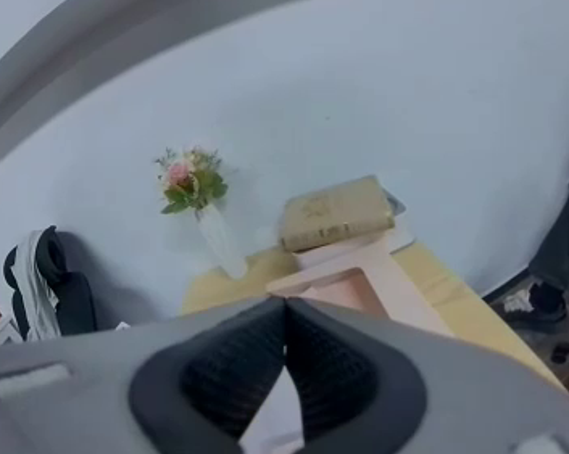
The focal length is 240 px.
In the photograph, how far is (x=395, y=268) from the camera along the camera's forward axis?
1.375 ft

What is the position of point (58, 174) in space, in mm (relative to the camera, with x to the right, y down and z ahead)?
(-714, -131, 589)

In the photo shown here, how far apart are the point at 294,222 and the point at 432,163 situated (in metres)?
0.488

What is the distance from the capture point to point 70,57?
0.441 metres

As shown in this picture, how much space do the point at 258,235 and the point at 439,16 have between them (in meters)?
0.850

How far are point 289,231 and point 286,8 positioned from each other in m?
0.549

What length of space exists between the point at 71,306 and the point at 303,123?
2.766ft

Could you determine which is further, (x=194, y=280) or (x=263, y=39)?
(x=194, y=280)

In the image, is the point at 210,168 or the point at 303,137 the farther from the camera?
the point at 303,137

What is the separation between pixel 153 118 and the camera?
548 millimetres

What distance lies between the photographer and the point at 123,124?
54.6cm

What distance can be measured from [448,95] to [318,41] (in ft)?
1.399

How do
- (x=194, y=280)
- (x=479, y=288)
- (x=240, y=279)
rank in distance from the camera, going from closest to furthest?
(x=240, y=279) → (x=194, y=280) → (x=479, y=288)

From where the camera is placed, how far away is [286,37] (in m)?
0.485

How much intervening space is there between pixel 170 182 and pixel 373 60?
1.941 feet

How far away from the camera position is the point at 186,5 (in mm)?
426

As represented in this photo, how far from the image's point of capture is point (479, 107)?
589mm

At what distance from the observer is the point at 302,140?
604 mm

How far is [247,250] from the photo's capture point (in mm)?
736

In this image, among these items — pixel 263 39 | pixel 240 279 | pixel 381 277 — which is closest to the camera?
pixel 381 277

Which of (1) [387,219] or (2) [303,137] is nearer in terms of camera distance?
(1) [387,219]

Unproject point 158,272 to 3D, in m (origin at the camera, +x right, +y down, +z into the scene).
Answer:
(-0.408, 0.161, 0.755)

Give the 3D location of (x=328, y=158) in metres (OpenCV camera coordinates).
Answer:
(0.119, -0.183, 0.630)
